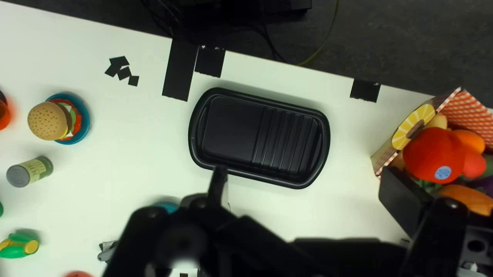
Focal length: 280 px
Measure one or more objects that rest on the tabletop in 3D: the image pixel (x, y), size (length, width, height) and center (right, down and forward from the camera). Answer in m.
- toy food can: [21, 175], [0.044, 0.042, 0.061], [-0.408, 0.063, 0.543] m
- black baking tray: [276, 142], [0.252, 0.148, 0.027], [0.023, 0.000, 0.527] m

